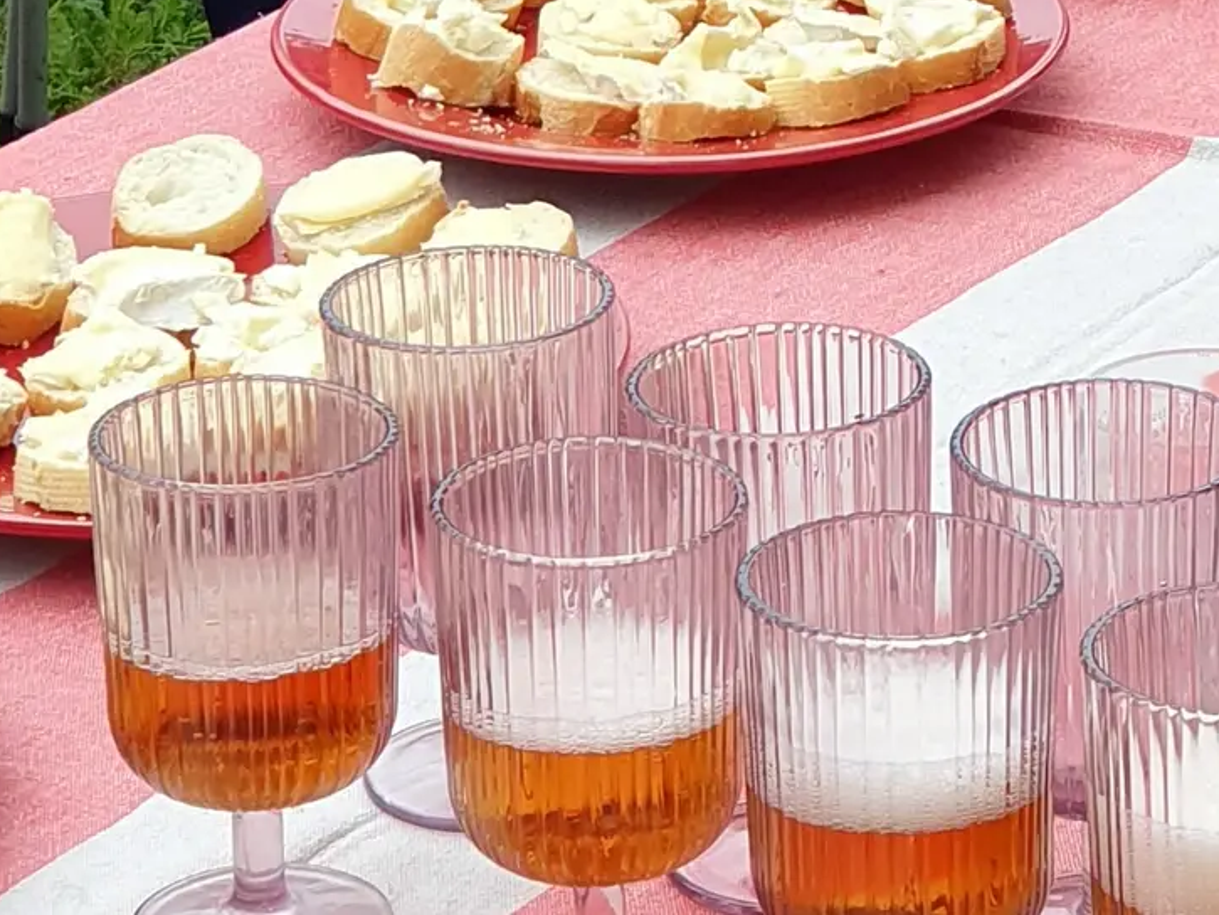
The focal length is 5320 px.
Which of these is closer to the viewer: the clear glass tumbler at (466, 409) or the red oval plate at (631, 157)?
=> The clear glass tumbler, I think.
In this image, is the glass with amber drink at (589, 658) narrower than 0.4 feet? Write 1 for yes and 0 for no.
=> 1
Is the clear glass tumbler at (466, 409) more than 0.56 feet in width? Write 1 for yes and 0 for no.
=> 0
